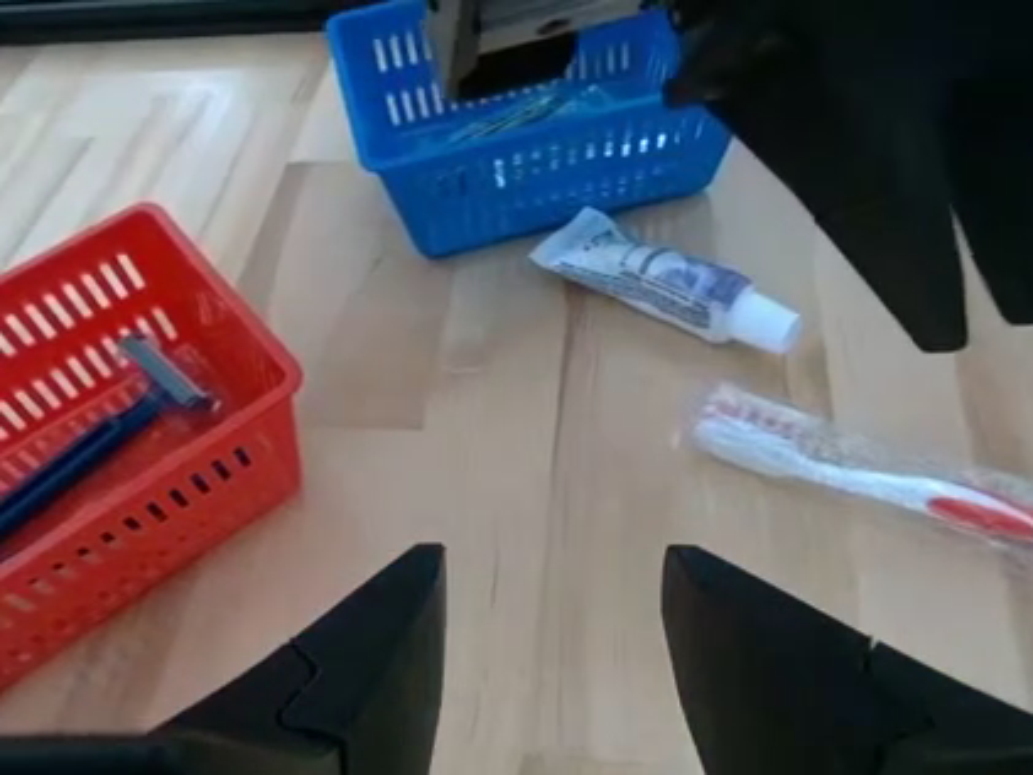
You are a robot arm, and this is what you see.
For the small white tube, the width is 2.5 cm.
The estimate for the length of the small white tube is 9.9 cm.
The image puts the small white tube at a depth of 27.9 cm.
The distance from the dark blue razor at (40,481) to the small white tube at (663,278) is 22.6 cm.
